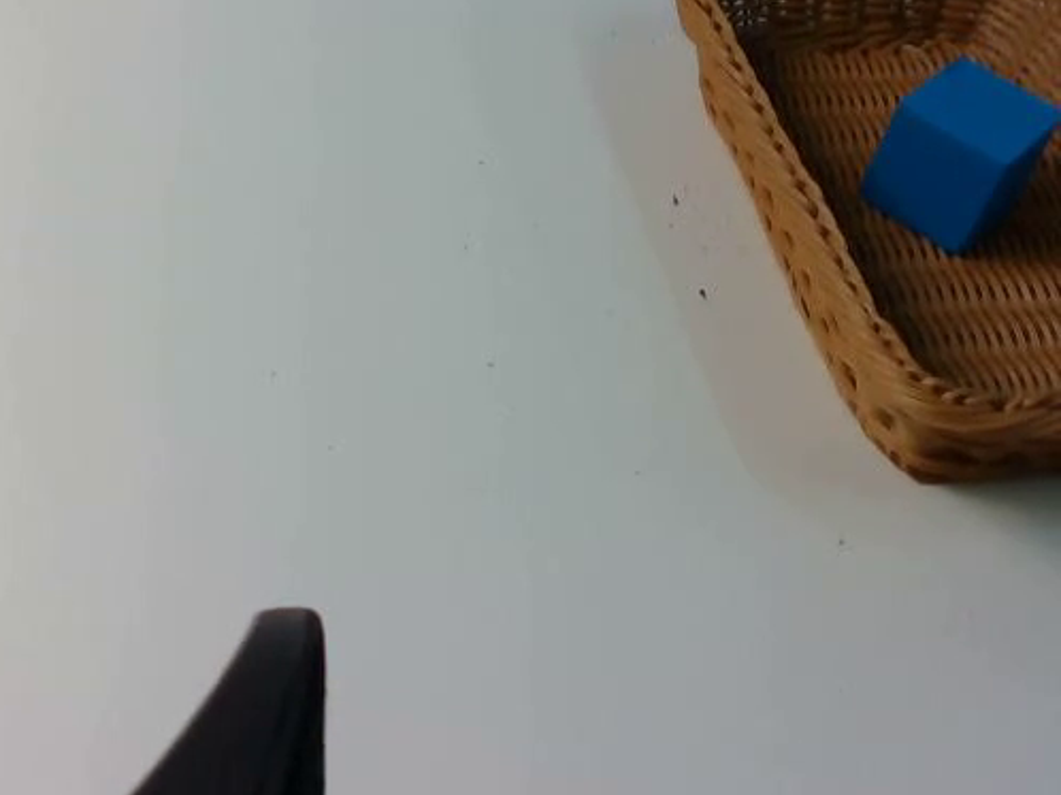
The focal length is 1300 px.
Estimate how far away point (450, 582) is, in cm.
44.2
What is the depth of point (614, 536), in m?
0.46
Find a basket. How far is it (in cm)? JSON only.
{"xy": [774, 163], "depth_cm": 50.0}
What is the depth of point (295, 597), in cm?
43.6
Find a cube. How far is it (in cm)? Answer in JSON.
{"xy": [959, 152], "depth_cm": 51.3}
